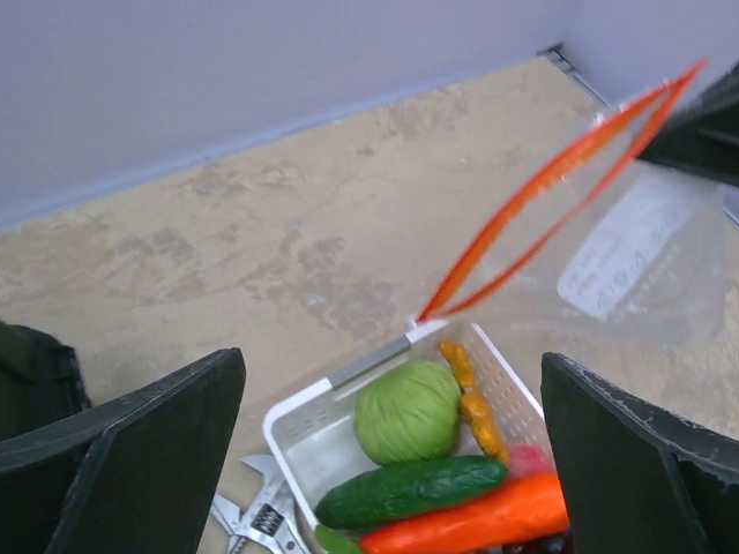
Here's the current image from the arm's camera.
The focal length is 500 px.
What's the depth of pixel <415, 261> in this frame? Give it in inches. 23
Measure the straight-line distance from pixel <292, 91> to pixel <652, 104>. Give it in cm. 49
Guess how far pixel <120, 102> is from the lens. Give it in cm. 55
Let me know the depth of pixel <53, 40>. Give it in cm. 48
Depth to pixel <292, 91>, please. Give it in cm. 66
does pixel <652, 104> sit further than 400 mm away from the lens no
